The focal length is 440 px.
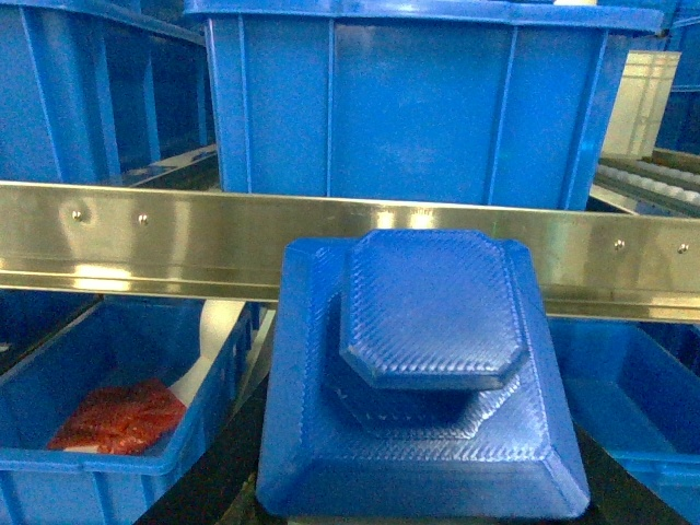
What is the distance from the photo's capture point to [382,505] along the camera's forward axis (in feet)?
0.197

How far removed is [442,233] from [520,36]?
1.035ft

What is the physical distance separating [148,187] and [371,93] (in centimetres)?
21.3

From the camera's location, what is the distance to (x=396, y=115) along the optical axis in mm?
346

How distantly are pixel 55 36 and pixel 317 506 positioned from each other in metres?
0.420

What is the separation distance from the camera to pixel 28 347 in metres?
0.830

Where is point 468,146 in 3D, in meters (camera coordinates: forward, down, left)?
(0.355, -0.103, -0.088)

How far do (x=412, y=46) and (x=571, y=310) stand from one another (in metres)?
0.256

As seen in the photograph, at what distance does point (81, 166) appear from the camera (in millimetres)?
383

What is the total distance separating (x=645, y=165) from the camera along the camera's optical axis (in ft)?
3.157

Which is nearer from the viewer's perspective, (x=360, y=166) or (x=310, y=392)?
(x=310, y=392)

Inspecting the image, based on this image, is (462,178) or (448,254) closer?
(448,254)

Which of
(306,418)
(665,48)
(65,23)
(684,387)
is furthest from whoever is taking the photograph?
(665,48)

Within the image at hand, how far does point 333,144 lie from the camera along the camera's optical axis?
35.6 centimetres

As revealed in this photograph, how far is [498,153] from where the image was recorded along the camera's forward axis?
0.353 meters

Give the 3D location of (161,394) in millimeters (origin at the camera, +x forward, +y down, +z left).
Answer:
(929, 255, 418)

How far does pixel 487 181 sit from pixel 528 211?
0.139 ft

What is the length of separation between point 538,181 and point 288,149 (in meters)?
0.209

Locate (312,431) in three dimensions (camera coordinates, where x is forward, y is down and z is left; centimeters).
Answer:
(6.0, 2.2, 0.7)

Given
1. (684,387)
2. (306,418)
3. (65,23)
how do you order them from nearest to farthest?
1. (306,418)
2. (65,23)
3. (684,387)

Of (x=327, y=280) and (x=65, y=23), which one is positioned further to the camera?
(x=65, y=23)

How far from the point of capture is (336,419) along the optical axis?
61mm

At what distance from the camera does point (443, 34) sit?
1.060ft
